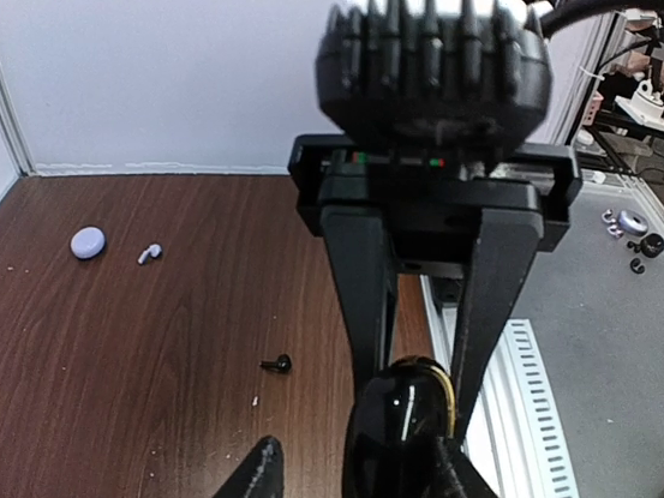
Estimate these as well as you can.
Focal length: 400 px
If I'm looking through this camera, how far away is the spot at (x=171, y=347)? About 40 centimeters
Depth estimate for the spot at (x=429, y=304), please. About 46 centimeters
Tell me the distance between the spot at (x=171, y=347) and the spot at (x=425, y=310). About 29 centimeters
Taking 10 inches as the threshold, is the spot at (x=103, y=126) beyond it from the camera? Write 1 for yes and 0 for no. 1
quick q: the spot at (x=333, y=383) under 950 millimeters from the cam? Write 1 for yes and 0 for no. 1
